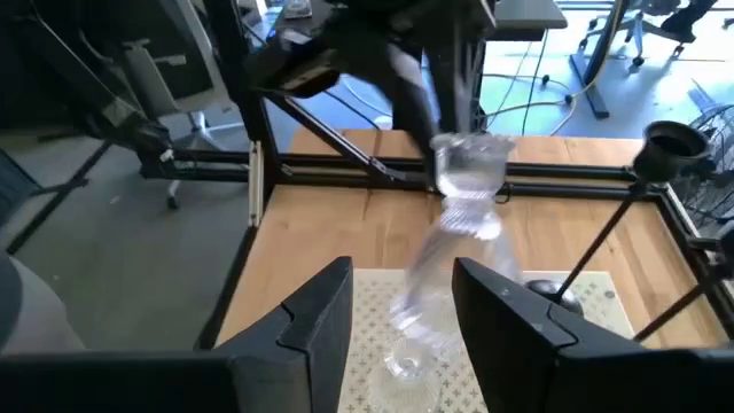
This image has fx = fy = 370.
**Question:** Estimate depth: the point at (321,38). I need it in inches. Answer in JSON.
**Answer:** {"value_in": 7.9}

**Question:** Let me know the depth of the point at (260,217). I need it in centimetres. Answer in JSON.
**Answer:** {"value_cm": 68.8}

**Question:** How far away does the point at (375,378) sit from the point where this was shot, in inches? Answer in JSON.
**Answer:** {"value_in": 13.5}

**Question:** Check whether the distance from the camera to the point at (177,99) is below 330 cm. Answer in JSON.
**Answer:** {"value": true}

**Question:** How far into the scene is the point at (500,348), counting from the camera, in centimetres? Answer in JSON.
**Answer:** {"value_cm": 7.6}

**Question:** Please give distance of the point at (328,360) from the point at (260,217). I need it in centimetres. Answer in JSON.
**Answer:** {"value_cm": 64.8}

